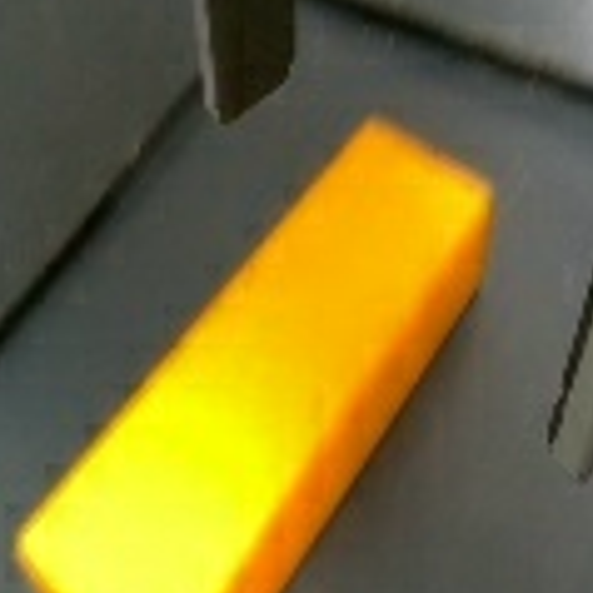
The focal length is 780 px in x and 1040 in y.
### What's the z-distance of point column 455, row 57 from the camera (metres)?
0.335 m

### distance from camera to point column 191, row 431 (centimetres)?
20.4 cm

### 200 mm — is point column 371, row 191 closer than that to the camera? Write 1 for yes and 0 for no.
0

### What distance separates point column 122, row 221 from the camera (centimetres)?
29.4 cm

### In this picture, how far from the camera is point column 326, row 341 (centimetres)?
21.7 cm

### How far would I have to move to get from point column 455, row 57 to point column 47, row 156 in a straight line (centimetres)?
16.8 cm

